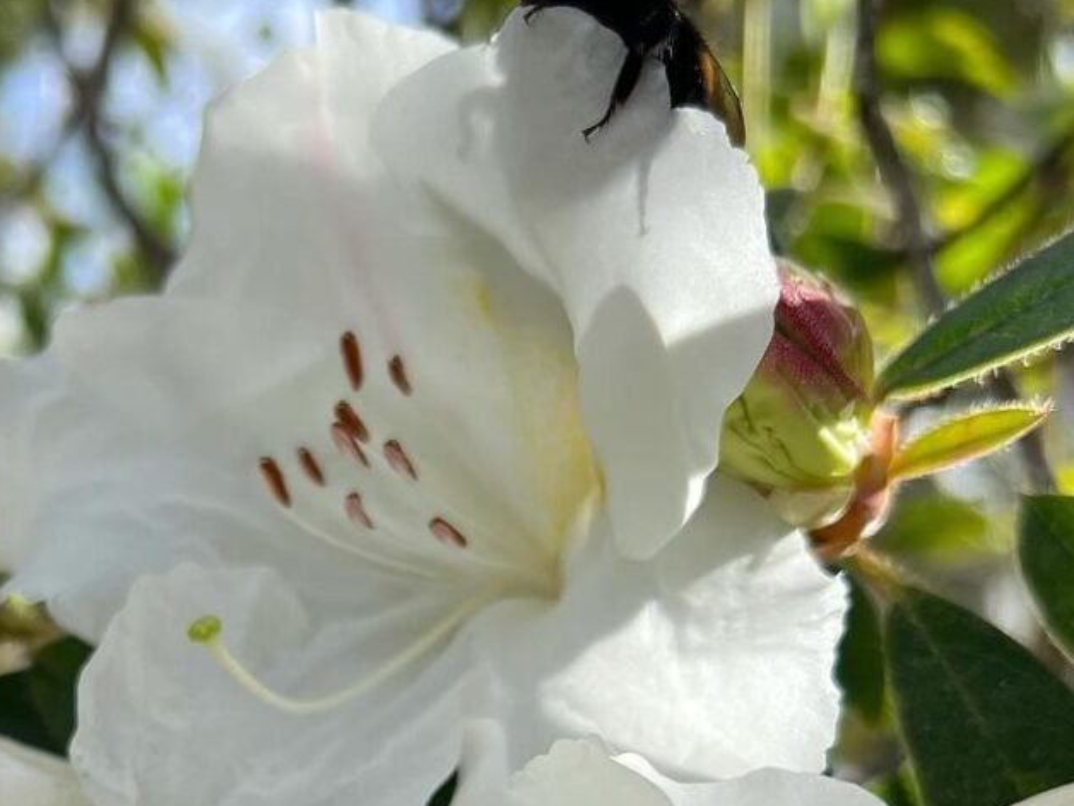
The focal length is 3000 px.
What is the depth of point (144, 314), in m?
0.253
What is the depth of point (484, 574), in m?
0.250
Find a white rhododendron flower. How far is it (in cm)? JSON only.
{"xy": [411, 466], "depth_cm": 25.0}
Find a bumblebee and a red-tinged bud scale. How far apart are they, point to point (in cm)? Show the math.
Bumblebee: pixel (628, 14), depth ≈ 21.5 cm
Red-tinged bud scale: pixel (806, 403), depth ≈ 22.1 cm
Gap in the image plane ≈ 3.1 cm
Depth gap = 22.1 - 21.5 = 0.6 cm
Straight-line distance = √(gap in the image plane² + depth gap²) = √(3.1² + 0.6²) = 3.2 cm
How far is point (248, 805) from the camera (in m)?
0.224
